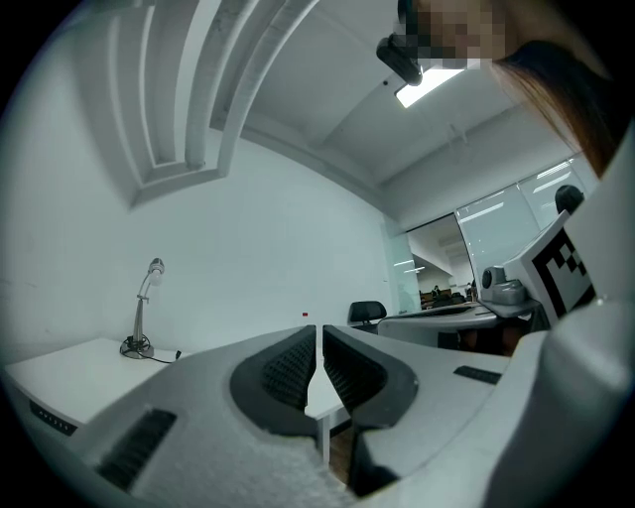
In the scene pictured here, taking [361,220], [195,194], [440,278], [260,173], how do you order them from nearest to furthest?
[195,194] < [260,173] < [361,220] < [440,278]

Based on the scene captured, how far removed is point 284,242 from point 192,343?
86.4 cm

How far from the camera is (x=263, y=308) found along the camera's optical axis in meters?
0.873

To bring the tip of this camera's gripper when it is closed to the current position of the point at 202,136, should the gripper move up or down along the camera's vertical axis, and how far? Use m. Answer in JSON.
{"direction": "up", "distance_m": 0.759}

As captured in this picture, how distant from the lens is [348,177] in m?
2.359

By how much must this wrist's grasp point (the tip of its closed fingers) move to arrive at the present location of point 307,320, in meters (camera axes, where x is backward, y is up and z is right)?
(-0.915, -0.434, -0.096)

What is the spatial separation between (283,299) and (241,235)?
506mm

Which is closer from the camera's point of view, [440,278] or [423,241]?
[423,241]

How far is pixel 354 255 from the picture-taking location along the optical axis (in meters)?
1.557

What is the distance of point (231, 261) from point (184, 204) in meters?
0.487

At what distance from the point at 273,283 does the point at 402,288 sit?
75.33 inches

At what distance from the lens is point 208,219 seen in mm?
808

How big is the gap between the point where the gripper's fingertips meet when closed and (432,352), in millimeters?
73

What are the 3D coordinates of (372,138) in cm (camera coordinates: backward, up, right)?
(-208.6, 195.3, 90.1)

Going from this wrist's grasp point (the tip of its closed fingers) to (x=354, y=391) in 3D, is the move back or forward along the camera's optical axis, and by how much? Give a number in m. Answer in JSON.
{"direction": "back", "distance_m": 0.042}

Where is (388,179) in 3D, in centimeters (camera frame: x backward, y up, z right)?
(-280.8, 157.8, 146.0)

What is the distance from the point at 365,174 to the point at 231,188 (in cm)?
262.7

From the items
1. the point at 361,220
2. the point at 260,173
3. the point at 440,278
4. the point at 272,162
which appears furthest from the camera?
the point at 440,278

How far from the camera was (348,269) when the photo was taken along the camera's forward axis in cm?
144.4

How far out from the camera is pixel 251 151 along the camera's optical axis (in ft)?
3.744

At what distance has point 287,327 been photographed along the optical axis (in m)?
0.924

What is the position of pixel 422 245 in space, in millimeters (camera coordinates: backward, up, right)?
(-3600, 219, 2794)

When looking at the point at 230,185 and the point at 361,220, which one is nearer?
the point at 230,185

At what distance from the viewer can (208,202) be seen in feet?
2.719

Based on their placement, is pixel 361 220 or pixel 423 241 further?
pixel 423 241

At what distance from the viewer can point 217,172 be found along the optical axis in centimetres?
89.9

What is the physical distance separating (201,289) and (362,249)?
1.532m
